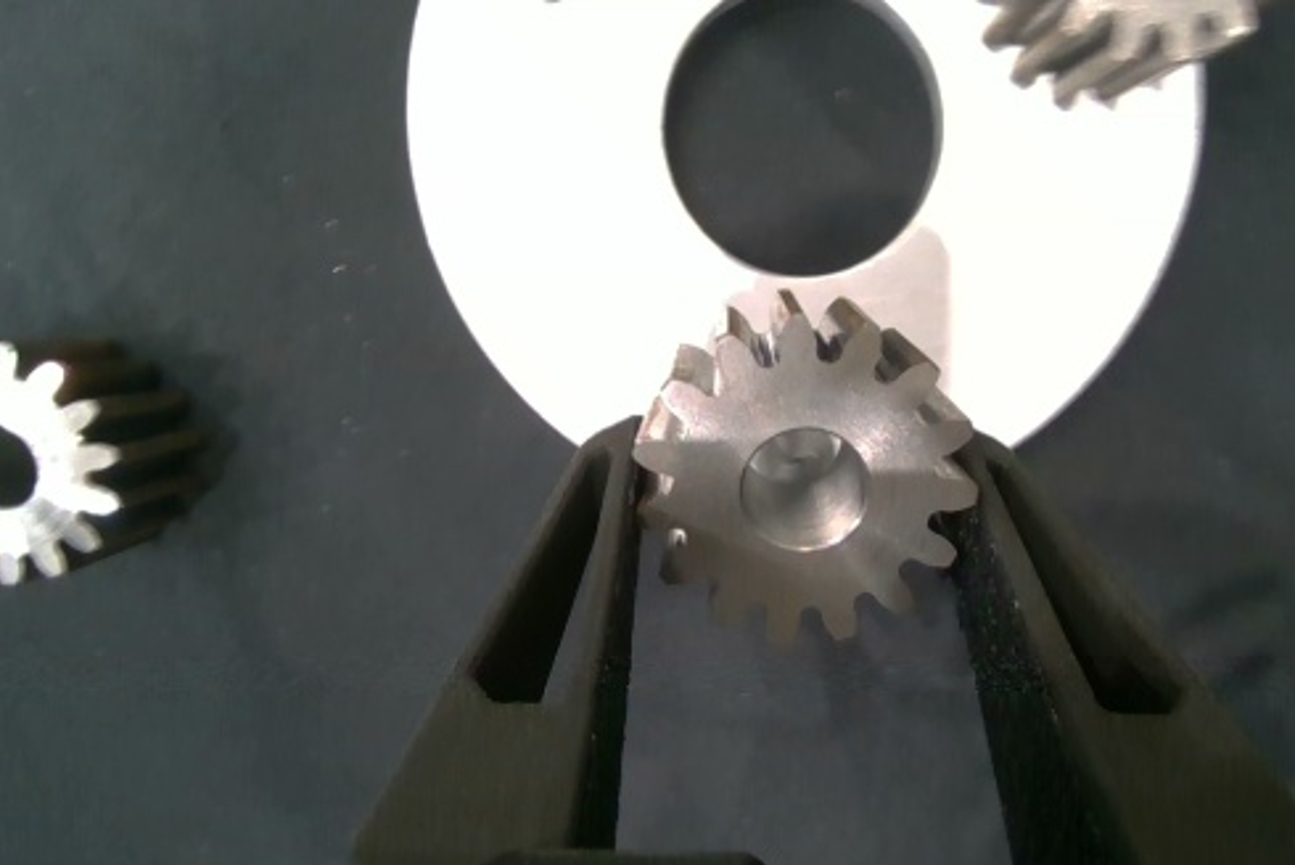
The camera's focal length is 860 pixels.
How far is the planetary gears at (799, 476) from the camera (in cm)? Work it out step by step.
Physical size ≈ 4.0 cm
Endpoints: (711, 595), (903, 339)
Size in pixels = √((903 − 711)² + (595 − 339)²) = 320 px
Distance from the camera = focal length × physical size / size in pixels = 860 × 4.0 / 320 = 10.8 cm
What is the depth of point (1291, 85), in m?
0.155
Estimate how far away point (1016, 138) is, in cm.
15.3
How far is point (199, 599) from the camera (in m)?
0.174
